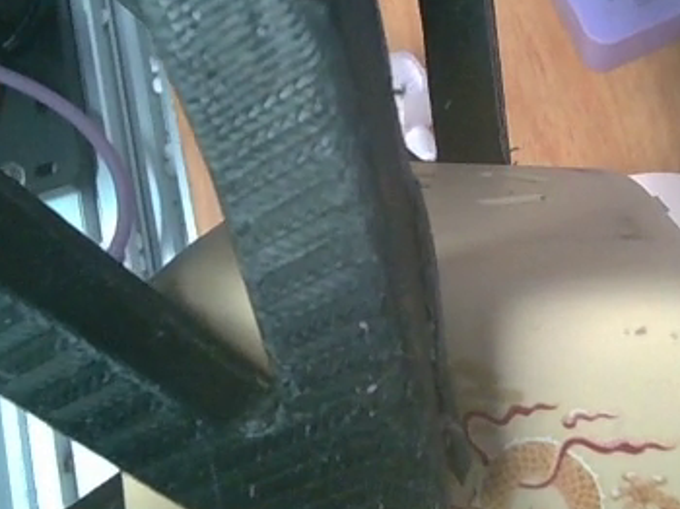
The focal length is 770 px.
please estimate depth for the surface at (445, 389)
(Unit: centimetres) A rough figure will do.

6 centimeters

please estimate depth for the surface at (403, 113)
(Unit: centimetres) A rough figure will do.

30 centimeters

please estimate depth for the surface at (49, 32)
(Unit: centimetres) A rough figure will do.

38 centimeters

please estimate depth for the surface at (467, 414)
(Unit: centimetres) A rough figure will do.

6 centimeters

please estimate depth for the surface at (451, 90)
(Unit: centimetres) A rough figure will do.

11 centimeters

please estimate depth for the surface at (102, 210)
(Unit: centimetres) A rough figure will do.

37 centimeters

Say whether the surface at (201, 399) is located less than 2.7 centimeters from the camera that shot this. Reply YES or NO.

NO

